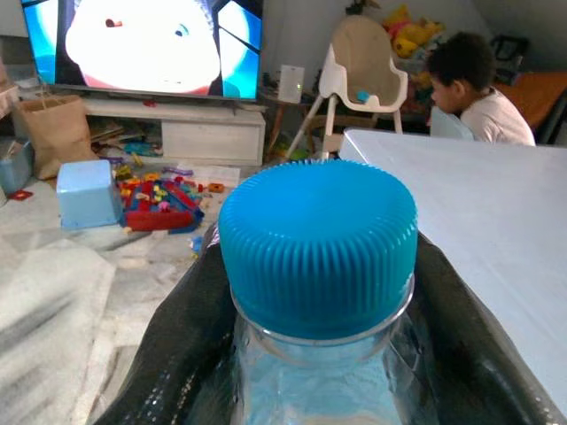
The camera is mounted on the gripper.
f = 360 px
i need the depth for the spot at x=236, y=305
Approximately 6.5 centimeters
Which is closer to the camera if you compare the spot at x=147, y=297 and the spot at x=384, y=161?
The spot at x=384, y=161
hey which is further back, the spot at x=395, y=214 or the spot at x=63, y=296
The spot at x=63, y=296
